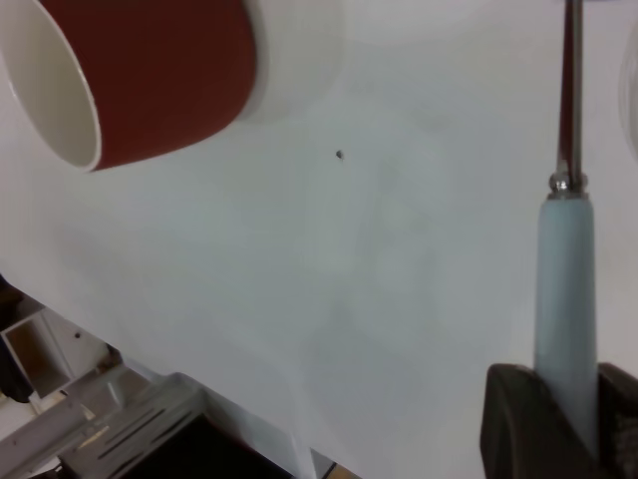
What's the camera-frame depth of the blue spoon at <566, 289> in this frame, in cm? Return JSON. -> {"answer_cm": 11.5}
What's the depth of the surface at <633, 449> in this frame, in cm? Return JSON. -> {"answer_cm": 11.2}
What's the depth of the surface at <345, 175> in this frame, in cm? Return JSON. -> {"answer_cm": 29.0}
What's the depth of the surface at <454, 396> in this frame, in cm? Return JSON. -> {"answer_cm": 31.3}
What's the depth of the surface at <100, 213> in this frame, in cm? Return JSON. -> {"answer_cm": 50.8}
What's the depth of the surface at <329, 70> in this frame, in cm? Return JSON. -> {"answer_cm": 26.6}
